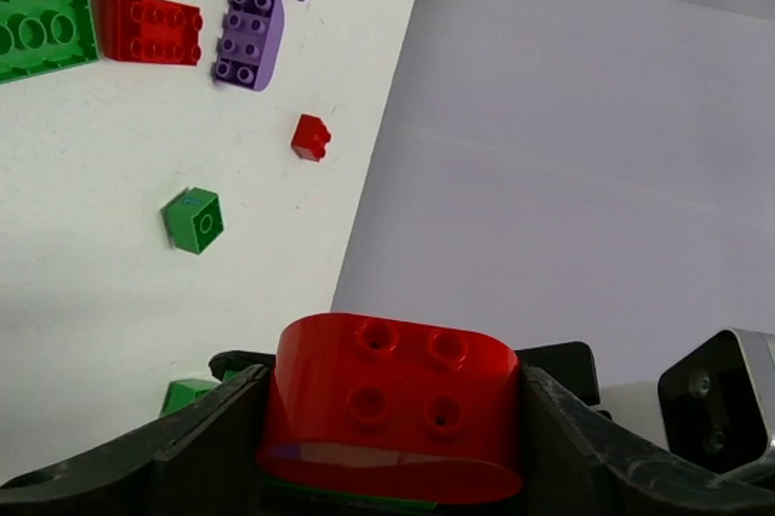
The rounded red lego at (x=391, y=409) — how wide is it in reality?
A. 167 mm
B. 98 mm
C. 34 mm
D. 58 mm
D. 58 mm
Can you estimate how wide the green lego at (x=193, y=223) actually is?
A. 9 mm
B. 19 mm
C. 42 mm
C. 42 mm
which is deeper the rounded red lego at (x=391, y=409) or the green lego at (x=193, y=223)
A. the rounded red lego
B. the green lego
B. the green lego
